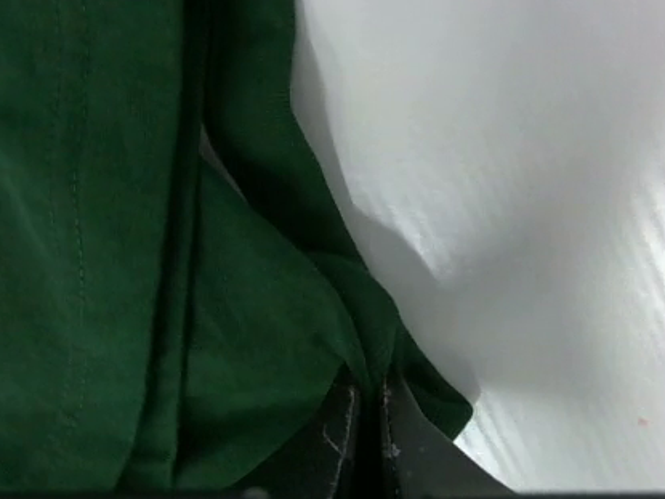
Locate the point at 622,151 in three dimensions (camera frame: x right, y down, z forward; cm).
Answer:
(5.9, -2.0, 12.6)

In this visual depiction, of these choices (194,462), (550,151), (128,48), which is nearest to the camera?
(550,151)

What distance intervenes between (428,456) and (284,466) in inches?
0.82

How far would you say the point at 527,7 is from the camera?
12.7 centimetres

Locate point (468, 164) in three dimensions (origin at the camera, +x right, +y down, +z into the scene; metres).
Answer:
(0.030, -0.019, 0.138)

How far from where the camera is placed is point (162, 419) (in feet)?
0.572

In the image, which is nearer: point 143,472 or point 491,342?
point 491,342

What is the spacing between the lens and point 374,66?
141mm

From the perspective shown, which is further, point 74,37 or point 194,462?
point 194,462

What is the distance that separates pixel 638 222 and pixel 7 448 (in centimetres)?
19.2

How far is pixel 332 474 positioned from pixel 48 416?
0.443 ft

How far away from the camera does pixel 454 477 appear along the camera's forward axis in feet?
0.265

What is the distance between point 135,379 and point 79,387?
0.020 metres

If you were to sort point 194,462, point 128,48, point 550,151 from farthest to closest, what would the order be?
point 194,462 → point 128,48 → point 550,151

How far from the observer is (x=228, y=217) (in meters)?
0.157

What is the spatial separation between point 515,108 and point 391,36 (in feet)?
0.101

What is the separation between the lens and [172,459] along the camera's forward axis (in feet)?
0.576

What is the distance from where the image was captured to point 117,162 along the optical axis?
0.159 metres

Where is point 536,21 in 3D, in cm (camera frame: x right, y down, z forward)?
(4.1, -4.6, 12.7)

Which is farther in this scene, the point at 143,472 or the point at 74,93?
the point at 143,472

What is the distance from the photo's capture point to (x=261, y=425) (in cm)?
16.8

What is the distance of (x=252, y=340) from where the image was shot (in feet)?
0.524

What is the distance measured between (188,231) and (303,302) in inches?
1.36
